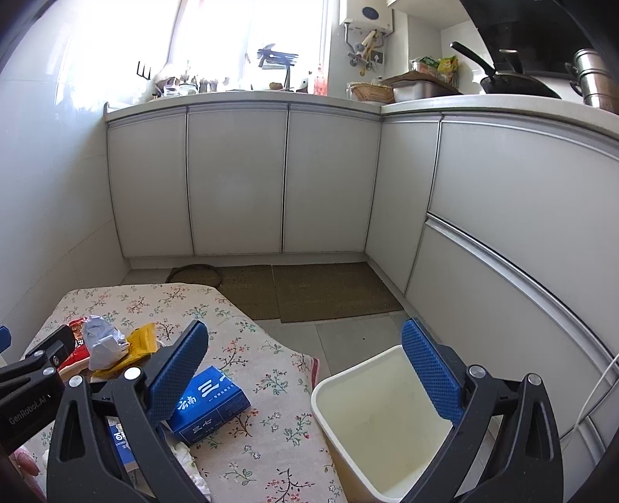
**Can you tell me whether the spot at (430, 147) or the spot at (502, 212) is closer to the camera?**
Closer: the spot at (502, 212)

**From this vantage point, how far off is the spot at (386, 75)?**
Approximately 1167 mm.

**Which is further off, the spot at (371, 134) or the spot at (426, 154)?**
The spot at (371, 134) is the more distant one.

